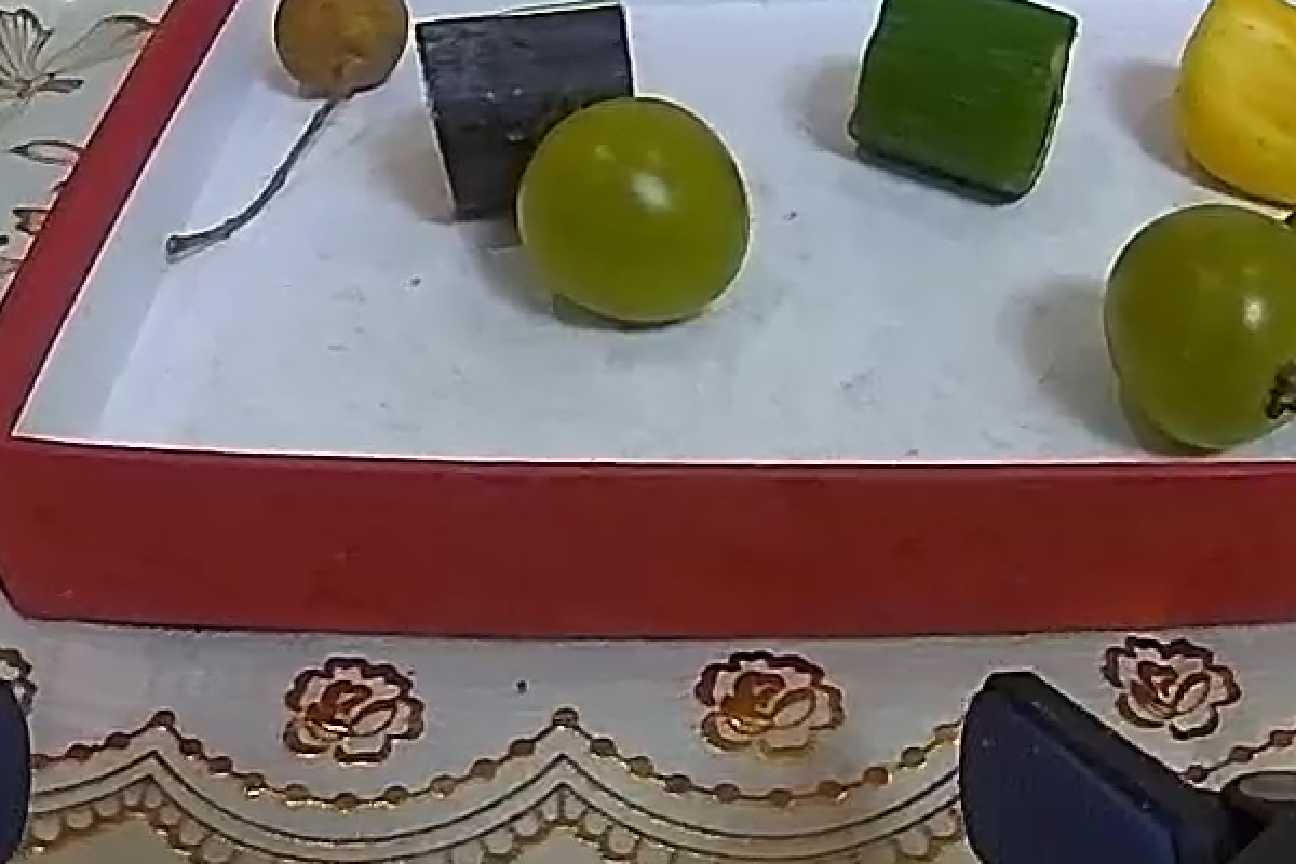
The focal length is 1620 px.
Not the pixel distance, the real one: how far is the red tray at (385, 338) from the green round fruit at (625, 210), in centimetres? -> About 4.6 centimetres.
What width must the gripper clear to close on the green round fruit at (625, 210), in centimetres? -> About 3.5 centimetres.
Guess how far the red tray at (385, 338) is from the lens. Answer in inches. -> About 10.2 inches.
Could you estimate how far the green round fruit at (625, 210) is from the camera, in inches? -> About 9.4 inches.
